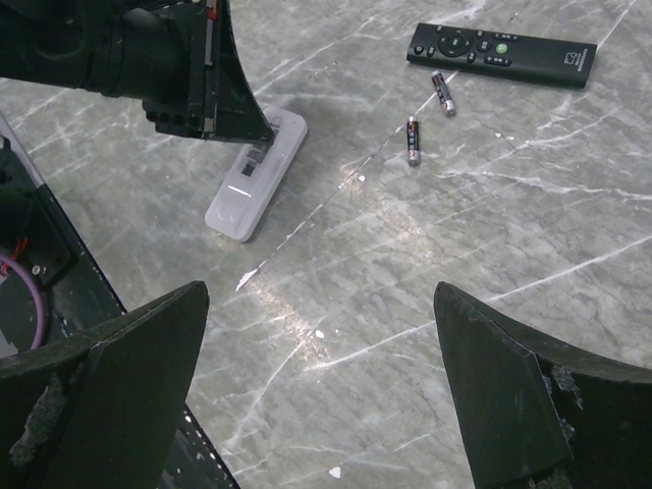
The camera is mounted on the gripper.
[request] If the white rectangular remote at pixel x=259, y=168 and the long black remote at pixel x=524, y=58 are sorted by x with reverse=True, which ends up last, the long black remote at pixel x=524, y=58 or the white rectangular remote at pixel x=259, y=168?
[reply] The white rectangular remote
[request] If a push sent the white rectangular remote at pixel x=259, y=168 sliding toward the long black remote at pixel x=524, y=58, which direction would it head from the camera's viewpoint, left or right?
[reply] Right
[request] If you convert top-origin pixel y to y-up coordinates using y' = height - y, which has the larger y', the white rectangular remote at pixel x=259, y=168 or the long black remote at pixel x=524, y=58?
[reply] The long black remote
